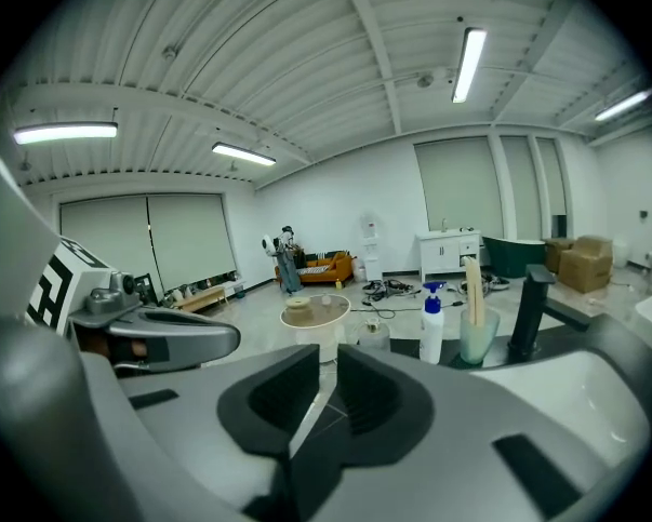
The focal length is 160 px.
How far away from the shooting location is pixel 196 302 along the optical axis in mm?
2079

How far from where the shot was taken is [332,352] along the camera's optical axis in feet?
3.55

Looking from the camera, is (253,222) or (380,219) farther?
(253,222)

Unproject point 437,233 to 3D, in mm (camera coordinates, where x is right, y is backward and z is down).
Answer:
(1672, -2150, -413)

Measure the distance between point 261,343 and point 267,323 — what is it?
0.41m

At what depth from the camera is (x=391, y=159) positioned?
2426 millimetres

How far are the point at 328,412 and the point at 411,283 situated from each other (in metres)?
2.51

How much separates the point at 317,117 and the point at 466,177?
248.7 centimetres

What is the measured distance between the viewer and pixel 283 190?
348.5 centimetres

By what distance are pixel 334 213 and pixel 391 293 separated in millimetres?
1849

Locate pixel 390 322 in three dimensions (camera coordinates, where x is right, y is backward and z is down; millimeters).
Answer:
(649, -1503, 617)

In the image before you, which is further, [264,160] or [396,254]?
[396,254]

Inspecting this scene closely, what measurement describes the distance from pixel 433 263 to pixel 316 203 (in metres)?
2.40

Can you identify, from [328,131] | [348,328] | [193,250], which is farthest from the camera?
[193,250]

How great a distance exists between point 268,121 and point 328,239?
2.26 metres

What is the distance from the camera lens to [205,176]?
268.0 centimetres

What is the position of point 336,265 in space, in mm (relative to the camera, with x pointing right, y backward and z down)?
(180, -2702, 72)

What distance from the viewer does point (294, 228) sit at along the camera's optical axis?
3.58 m

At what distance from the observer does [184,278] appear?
2.51 m

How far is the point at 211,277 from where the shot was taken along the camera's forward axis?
2972 millimetres

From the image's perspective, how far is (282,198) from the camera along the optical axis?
353.9 cm

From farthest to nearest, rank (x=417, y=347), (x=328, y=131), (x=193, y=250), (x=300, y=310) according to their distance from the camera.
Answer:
(x=193, y=250) → (x=328, y=131) → (x=300, y=310) → (x=417, y=347)

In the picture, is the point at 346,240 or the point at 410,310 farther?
the point at 346,240
